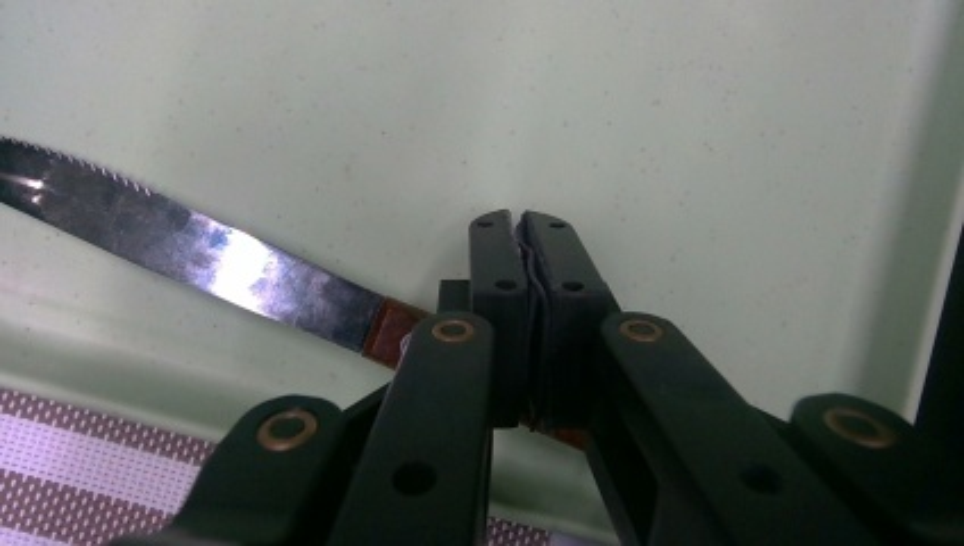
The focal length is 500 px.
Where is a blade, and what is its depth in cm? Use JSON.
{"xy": [57, 187], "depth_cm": 10.5}
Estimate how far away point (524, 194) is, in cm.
11.2
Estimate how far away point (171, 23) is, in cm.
10.8
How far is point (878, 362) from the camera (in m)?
0.115
